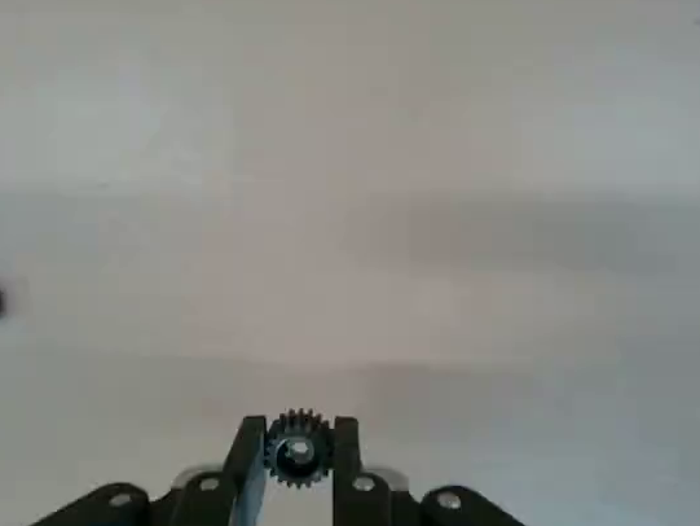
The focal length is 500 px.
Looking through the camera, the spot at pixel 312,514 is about 238 mm away.
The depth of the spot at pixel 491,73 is 205 mm.
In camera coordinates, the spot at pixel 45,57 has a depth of 209 mm.
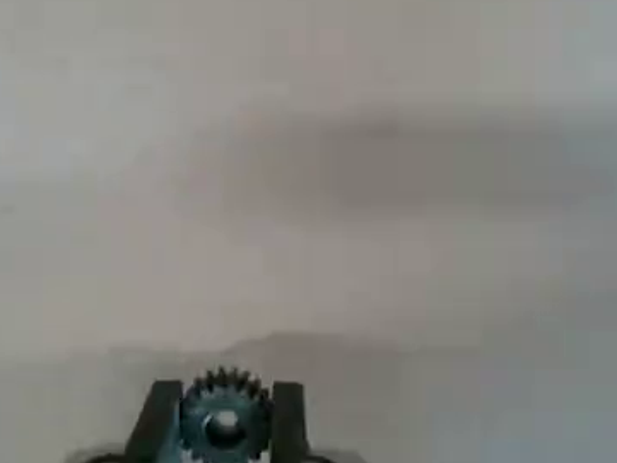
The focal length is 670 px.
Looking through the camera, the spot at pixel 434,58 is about 190 mm away.
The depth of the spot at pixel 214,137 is 190 mm.
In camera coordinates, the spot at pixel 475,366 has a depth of 203 mm.
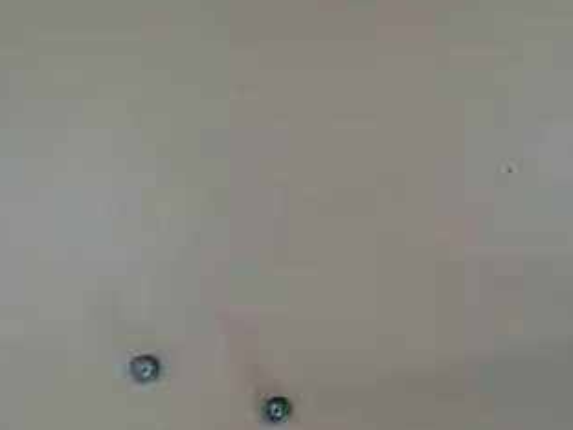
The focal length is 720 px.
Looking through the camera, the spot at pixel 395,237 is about 569 mm away.
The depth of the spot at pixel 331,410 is 563 mm.
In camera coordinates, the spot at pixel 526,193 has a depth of 568 mm.
